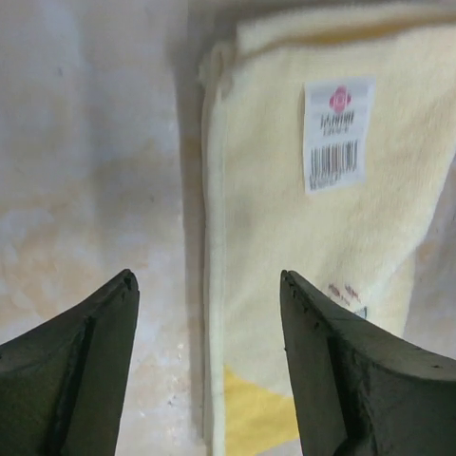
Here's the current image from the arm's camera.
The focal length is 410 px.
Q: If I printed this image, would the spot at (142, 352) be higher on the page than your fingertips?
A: No.
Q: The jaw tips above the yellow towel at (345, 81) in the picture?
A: No.
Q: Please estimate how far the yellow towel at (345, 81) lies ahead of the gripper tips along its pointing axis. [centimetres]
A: Roughly 8.1 centimeters ahead of the tips.
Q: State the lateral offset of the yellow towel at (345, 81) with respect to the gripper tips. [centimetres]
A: My estimate is 5.9 centimeters to the right.
